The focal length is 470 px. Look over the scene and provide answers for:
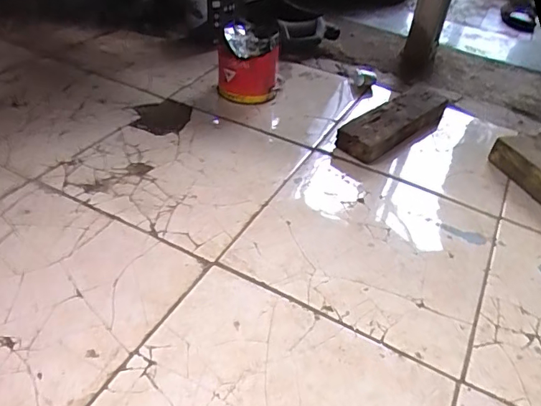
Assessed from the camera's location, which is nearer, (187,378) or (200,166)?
(187,378)

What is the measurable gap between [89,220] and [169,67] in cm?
54.6

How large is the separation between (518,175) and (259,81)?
1.984 ft

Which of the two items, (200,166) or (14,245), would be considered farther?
(200,166)

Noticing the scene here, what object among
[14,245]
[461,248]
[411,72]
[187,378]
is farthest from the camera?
[411,72]

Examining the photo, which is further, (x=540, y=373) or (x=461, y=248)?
(x=461, y=248)

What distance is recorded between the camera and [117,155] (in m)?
0.967

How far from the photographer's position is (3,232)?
0.767 meters

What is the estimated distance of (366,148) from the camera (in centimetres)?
97.4

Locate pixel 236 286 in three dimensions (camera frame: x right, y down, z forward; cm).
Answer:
(-5.4, 13.2, 74.4)

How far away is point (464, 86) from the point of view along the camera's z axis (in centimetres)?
131.7

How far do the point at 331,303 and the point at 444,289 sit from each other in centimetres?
18.8

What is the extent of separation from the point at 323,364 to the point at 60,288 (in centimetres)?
40.0

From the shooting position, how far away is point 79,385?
0.591 m

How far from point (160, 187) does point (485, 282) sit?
0.600m

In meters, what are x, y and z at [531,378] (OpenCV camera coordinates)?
(0.365, 0.246, 0.660)

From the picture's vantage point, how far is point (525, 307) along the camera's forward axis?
2.468 feet

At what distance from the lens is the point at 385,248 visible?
0.821 meters

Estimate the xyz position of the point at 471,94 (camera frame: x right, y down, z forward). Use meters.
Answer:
(0.549, -0.295, 1.290)

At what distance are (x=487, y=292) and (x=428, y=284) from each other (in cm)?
9.6

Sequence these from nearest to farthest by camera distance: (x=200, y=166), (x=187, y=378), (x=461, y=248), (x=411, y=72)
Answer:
(x=187, y=378)
(x=461, y=248)
(x=200, y=166)
(x=411, y=72)

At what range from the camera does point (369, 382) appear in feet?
2.092

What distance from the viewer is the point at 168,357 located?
2.082 feet
